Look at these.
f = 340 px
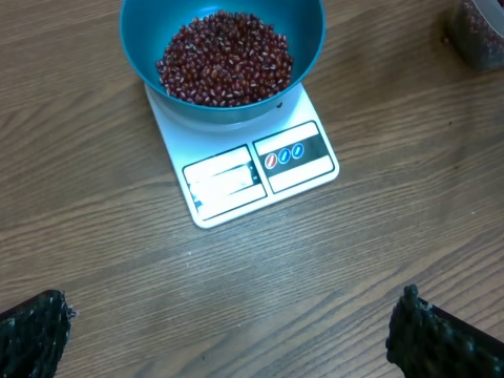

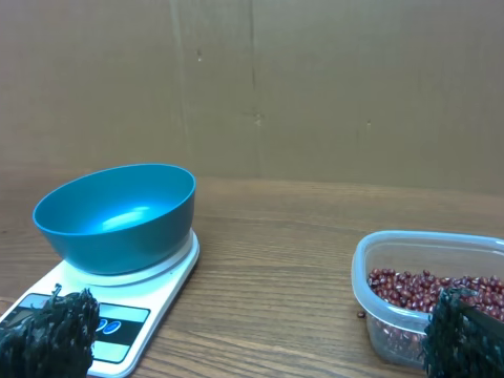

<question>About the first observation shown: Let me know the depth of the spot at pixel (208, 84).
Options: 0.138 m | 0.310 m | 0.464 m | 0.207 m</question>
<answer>0.310 m</answer>
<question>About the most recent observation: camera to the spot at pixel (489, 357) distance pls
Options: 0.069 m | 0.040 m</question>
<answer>0.069 m</answer>
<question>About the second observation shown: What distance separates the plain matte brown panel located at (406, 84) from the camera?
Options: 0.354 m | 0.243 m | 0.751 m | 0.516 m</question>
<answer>0.516 m</answer>
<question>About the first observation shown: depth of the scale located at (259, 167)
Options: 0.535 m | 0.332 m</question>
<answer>0.332 m</answer>
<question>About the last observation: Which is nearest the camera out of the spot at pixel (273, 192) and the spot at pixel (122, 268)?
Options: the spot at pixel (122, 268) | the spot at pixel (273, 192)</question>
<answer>the spot at pixel (122, 268)</answer>
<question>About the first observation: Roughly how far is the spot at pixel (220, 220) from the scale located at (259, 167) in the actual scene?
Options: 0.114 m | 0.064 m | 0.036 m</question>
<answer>0.064 m</answer>
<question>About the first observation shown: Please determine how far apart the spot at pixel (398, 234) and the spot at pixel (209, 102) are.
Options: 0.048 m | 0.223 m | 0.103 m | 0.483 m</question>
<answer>0.223 m</answer>
